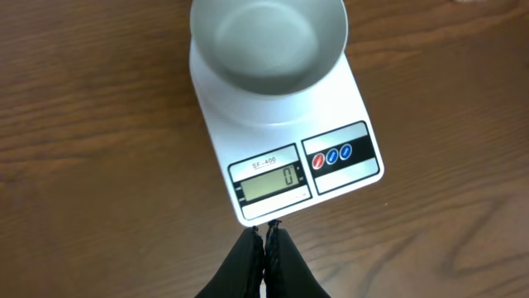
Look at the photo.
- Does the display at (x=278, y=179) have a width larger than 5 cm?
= No
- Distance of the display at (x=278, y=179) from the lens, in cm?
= 25.2
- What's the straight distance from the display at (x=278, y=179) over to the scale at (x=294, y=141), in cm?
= 3.8
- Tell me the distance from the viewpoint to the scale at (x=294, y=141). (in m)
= 0.255
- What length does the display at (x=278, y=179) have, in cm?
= 5.2
